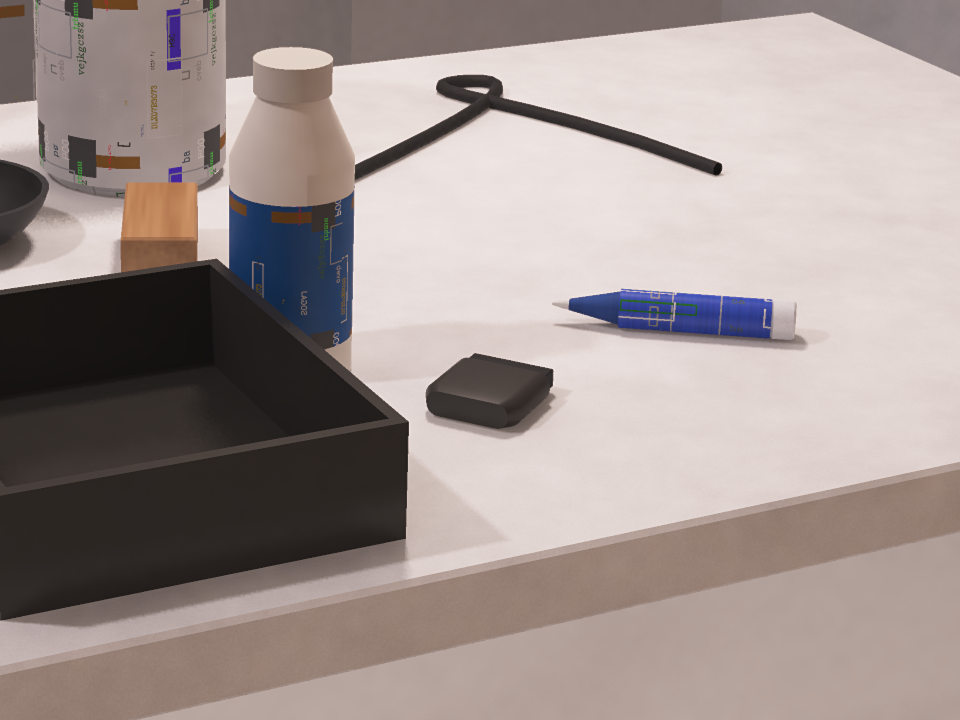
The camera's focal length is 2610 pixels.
Could you estimate how much farther the spot at pixel (747, 164) is from the camera than the marker seen at (689, 313)? Measure in cm.

21.6 cm

depth from camera for the bottle seen at (296, 198)
Measure in cm.

97.9 cm

please estimate depth for the block seen at (159, 225)
Measure in cm.

109.8 cm

Range to the spot at pixel (379, 673)? Measure in cm.

228.0 cm

From where this photo was taken, how far away is the spot at pixel (691, 305)? Measure in cm.

106.7 cm

The spot at pixel (760, 283) — depth? Measure in cm.

113.2 cm

Could you work out the distance between the marker seen at (689, 313) and the block seen at (159, 225)? Measure in cm.

22.6 cm

